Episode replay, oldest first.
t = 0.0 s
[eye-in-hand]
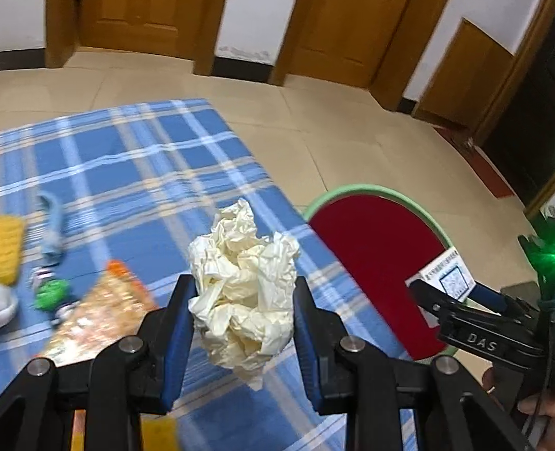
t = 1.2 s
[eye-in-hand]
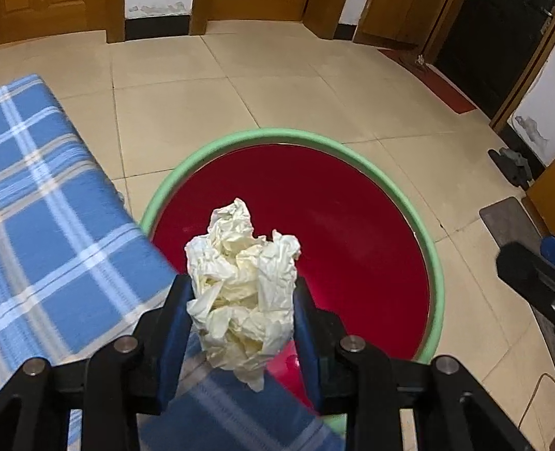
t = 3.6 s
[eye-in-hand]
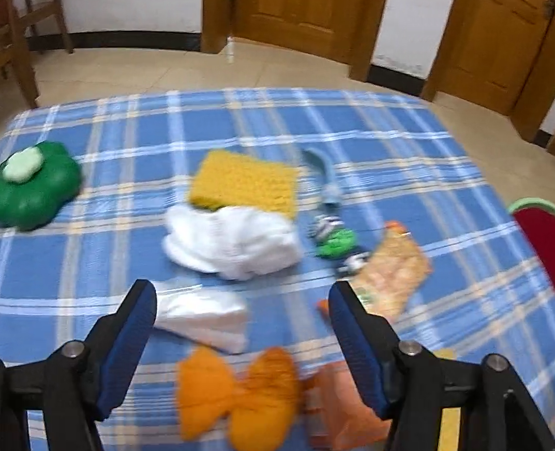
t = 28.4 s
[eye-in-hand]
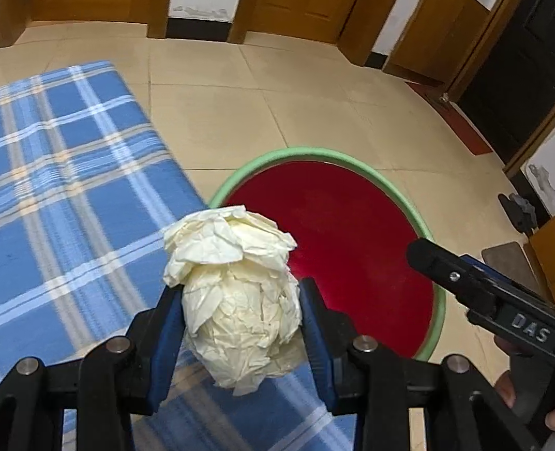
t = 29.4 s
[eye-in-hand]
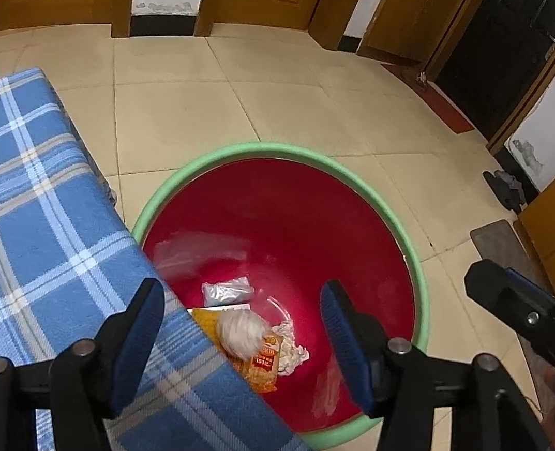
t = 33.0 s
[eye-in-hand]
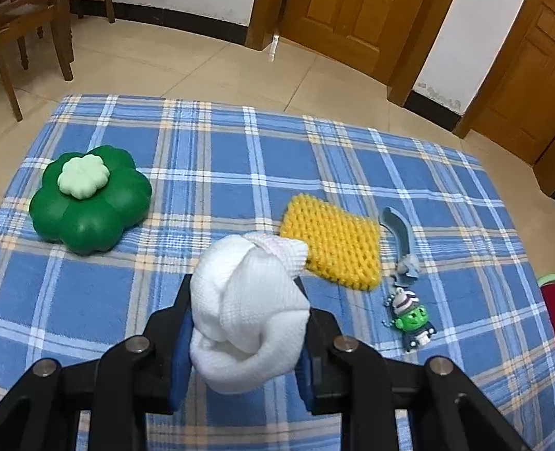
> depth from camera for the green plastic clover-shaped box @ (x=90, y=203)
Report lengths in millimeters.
190
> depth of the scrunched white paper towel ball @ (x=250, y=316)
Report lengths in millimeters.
88
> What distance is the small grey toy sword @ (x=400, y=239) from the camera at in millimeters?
269
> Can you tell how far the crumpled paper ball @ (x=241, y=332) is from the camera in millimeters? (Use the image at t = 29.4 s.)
352
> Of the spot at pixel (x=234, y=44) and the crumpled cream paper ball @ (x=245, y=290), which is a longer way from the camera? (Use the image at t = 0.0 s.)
spot at pixel (x=234, y=44)
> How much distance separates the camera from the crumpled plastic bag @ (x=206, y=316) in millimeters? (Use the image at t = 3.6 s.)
161
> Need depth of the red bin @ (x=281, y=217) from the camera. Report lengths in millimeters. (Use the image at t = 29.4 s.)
351
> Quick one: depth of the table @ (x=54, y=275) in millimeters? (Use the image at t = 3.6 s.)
185
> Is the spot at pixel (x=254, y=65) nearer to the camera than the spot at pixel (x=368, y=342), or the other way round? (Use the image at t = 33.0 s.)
spot at pixel (x=368, y=342)
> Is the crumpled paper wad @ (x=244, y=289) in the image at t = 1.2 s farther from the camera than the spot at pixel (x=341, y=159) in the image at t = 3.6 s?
No.
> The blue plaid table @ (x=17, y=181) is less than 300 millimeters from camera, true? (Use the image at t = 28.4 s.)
Yes.
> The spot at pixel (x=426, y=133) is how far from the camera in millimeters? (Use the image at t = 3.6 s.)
363
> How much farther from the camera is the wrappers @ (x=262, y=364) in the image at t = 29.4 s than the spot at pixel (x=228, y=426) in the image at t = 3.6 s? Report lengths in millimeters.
211
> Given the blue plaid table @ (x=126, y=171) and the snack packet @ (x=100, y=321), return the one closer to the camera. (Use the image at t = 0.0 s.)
snack packet
